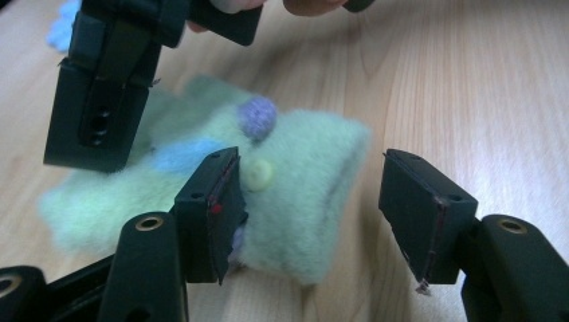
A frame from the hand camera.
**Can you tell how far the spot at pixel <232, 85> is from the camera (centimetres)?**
18.1 cm

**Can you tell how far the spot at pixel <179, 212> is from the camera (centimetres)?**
6.8 cm

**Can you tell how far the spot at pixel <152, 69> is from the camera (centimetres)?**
10.5 cm

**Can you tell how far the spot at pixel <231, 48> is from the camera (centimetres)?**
20.4 cm

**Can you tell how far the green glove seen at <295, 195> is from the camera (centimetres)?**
9.4 cm

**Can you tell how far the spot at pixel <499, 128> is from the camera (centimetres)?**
12.3 cm

